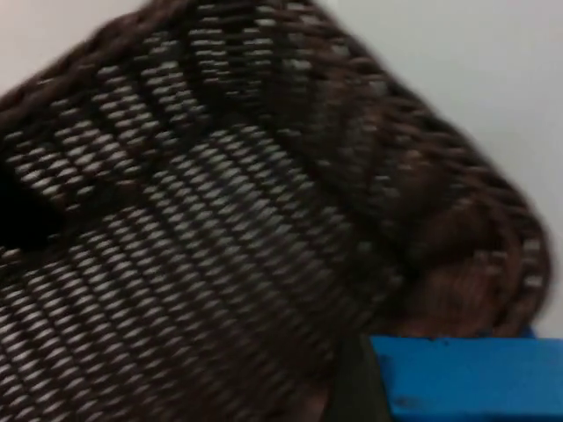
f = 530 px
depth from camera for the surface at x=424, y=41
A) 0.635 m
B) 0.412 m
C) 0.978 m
B) 0.412 m

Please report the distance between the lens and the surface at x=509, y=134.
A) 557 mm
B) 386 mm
B) 386 mm

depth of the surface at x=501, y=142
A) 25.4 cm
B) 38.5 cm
B) 38.5 cm

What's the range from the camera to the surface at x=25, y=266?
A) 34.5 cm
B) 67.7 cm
A) 34.5 cm

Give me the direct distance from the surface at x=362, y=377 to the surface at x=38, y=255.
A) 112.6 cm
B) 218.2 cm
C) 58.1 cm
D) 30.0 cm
D) 30.0 cm

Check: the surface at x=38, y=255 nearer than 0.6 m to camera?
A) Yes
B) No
A) Yes

